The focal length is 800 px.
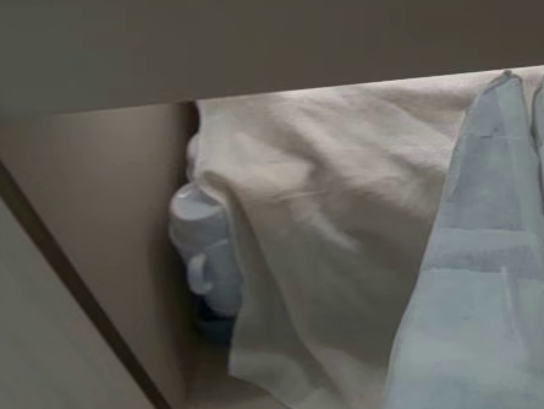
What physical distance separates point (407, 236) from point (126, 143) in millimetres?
259

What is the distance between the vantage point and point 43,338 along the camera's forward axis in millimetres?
689

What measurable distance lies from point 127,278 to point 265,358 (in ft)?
0.521

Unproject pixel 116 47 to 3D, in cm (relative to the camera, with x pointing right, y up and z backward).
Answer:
(-8.3, 8.9, -47.1)

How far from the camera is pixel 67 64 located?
1.596 ft

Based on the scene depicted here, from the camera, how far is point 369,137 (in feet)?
2.400

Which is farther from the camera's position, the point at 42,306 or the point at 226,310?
the point at 226,310

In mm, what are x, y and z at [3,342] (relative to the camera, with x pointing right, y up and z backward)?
(-203, -106, -700)

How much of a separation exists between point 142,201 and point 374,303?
0.754ft

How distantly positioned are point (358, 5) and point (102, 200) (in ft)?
1.087

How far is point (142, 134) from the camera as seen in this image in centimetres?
75.6

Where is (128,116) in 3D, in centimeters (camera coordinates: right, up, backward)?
(-11.8, 7.8, -73.4)

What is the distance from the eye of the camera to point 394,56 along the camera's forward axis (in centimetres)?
44.6

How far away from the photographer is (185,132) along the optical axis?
84.3 centimetres

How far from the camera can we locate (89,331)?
2.219 ft

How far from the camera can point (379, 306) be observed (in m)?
0.764

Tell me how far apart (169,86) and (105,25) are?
5.1 cm

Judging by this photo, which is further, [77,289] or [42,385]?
[42,385]

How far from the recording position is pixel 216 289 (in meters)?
0.777

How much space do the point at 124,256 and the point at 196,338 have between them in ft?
0.505
